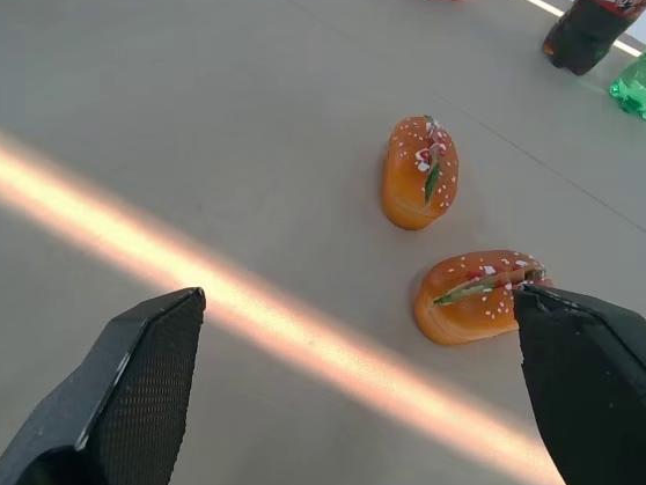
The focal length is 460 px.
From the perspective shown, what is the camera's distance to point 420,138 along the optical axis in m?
0.262

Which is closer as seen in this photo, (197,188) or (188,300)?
(188,300)

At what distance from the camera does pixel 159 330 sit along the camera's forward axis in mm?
73

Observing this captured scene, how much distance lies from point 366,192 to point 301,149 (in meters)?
0.046

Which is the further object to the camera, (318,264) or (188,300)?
(318,264)

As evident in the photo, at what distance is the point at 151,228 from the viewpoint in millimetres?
209

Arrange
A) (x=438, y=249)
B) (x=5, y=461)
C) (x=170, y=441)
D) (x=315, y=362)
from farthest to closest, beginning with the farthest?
(x=438, y=249) → (x=315, y=362) → (x=170, y=441) → (x=5, y=461)

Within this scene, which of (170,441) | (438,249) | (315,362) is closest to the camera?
(170,441)

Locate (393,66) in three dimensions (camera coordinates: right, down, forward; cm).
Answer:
(5.6, -14.2, 37.1)

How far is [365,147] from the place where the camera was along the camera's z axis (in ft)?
0.960

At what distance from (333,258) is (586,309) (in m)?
0.161

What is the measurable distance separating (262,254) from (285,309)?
30 millimetres

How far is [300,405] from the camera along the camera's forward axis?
7.11 inches

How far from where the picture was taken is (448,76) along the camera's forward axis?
39.2 centimetres

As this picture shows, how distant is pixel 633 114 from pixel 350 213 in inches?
15.56

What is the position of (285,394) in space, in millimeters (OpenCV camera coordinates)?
(-15, 61, 181)

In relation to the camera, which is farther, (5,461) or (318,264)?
(318,264)

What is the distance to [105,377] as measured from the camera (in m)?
0.062

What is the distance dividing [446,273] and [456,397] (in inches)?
2.26

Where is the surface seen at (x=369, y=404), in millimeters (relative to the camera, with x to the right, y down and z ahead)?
(20, 69, 192)

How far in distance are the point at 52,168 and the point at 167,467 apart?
0.601ft

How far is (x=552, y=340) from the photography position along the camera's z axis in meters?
0.081

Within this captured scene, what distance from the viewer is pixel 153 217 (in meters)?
0.212
